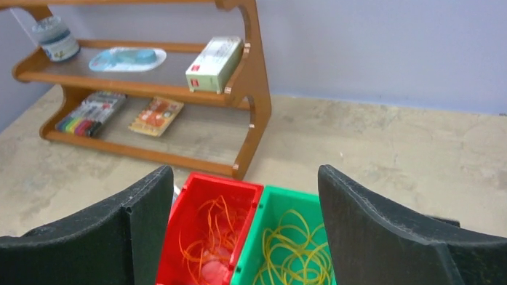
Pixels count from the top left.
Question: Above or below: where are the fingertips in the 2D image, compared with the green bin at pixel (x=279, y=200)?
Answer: Above.

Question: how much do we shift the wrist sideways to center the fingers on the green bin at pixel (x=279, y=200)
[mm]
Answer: 46 mm right.

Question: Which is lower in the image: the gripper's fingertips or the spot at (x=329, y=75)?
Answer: The gripper's fingertips.

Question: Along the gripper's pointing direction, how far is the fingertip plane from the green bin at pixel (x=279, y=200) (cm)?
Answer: 12.6 cm.

